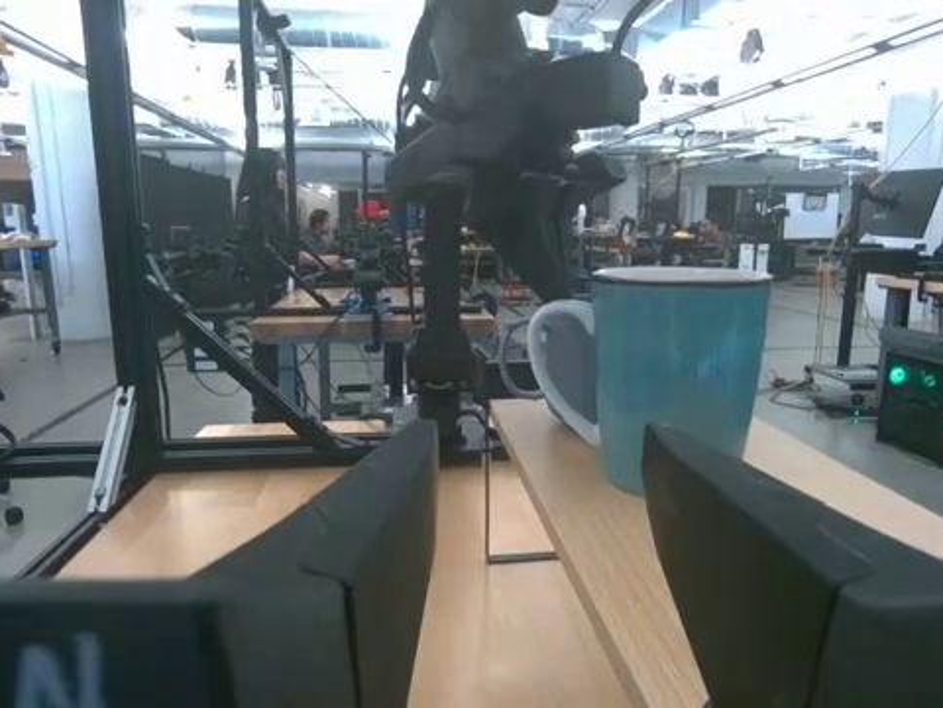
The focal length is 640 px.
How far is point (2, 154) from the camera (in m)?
5.09
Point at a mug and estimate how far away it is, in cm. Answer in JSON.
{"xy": [647, 354], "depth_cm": 32.2}
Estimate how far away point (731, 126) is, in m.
5.53
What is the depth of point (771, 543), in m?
0.07
